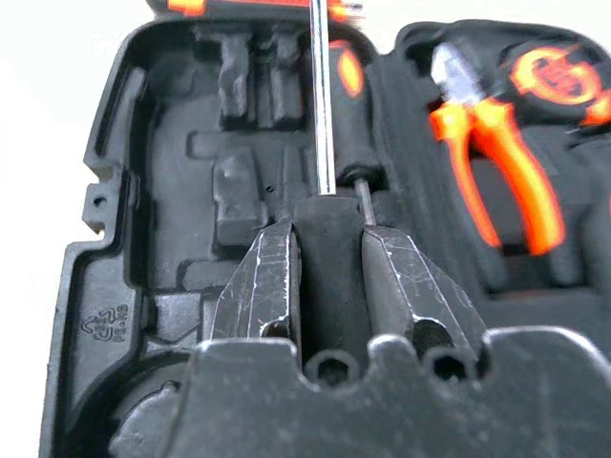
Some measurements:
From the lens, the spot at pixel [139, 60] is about 7.7 in away.
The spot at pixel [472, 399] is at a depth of 1.6 in.
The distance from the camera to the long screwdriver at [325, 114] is 4.4 in.
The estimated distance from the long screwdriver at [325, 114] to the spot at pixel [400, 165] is 2.9 in.
